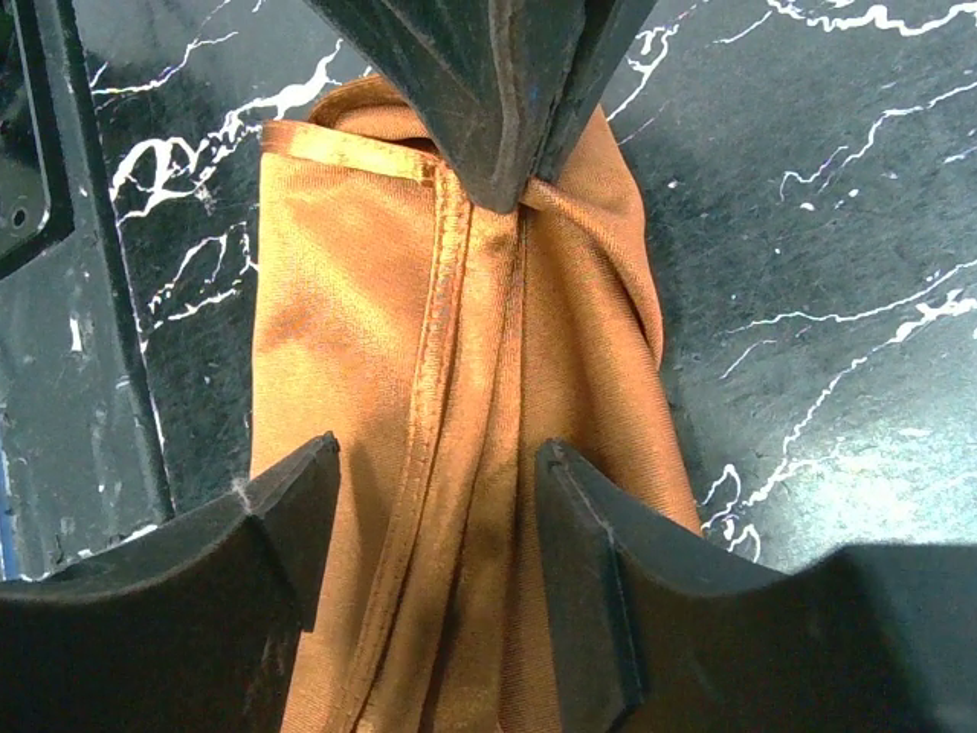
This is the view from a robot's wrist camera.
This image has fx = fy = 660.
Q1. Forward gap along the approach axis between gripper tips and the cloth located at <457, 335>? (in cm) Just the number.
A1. 2.2

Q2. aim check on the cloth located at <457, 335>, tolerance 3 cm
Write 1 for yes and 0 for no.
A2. 1

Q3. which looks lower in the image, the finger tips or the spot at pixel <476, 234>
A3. the finger tips

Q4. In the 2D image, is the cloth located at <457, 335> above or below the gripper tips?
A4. above

